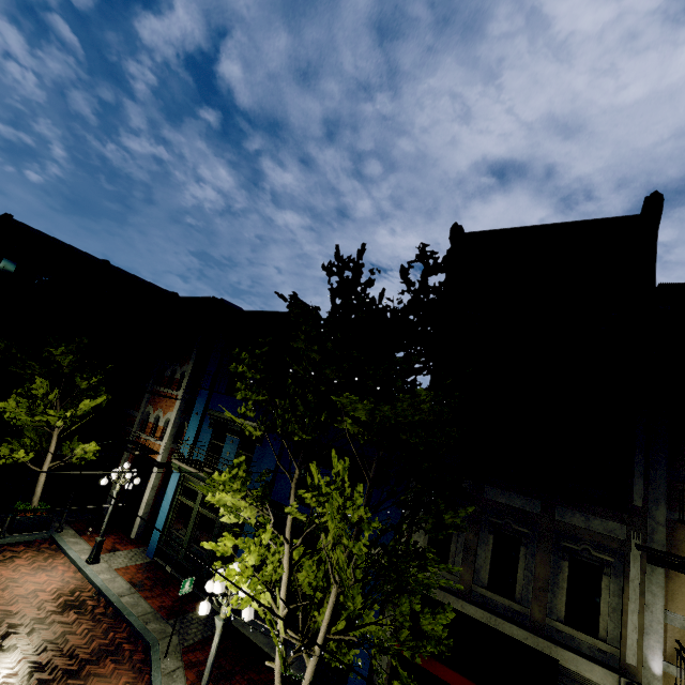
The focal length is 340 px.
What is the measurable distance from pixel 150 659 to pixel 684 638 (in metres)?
12.5

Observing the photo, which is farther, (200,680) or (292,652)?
(200,680)

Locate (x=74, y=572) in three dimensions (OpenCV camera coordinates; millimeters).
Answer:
(-9693, 8300, 12383)

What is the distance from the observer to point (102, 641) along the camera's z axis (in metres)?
9.59

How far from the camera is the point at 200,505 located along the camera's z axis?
46.1 ft

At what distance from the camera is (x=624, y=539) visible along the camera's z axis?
7.45 m

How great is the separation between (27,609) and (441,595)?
12.0 m

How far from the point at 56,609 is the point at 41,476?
6188 mm

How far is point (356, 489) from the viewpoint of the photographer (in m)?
6.32

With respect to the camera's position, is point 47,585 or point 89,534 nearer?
point 47,585

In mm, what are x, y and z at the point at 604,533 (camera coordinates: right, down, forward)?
(5844, 4266, 7648)

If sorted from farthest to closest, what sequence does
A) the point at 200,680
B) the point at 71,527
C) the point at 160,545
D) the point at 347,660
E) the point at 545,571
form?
the point at 71,527, the point at 160,545, the point at 200,680, the point at 545,571, the point at 347,660

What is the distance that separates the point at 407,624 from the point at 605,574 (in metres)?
4.55

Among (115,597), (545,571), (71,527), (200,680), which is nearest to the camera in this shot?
(545,571)

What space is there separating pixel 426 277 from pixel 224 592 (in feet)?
27.0

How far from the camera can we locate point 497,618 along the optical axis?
802 centimetres

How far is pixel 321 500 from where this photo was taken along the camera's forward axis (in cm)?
630

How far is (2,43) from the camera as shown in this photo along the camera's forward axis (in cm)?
7719

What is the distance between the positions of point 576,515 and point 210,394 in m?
14.1

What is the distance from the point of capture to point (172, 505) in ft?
48.4

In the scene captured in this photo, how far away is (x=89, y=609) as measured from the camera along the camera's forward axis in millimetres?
10703

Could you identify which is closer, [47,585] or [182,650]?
[182,650]

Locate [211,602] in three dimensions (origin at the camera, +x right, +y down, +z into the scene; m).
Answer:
(-4.67, 9.25, 12.21)
